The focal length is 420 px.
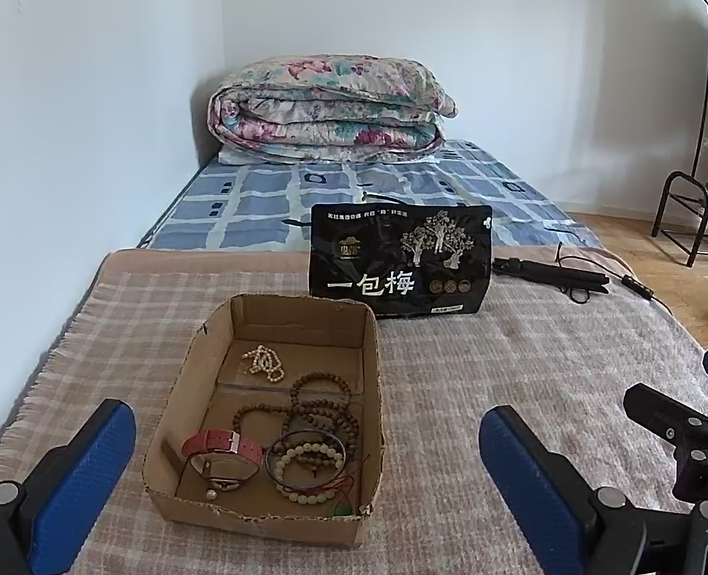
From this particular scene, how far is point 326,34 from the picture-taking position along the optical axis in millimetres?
1424

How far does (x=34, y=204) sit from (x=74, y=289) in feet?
0.51

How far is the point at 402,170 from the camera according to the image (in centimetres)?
119.5

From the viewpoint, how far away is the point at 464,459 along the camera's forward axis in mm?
359

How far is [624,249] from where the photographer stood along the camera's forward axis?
5.288 ft

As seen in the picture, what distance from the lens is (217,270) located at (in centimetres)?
61.9

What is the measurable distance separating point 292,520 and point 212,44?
147.1 cm

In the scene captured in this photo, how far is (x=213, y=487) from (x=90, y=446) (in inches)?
10.71

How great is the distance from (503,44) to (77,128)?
1662 mm

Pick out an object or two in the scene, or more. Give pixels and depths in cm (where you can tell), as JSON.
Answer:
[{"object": "plaid blanket", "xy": [438, 538], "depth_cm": 29.1}, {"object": "cardboard box", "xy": [193, 389], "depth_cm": 36.7}, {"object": "dark bangle", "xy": [281, 443]}, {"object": "small cream bead string", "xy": [262, 363]}]

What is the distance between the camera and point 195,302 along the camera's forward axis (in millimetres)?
548

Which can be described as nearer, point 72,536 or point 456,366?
point 72,536

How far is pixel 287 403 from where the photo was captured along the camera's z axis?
1.326ft

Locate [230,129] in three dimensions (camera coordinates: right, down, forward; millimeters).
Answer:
(-346, -457, 1108)

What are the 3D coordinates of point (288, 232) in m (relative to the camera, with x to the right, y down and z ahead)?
(-0.123, -0.104, 0.780)

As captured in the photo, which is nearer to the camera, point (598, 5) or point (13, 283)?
point (13, 283)

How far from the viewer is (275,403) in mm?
403

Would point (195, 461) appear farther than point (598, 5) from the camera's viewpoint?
No
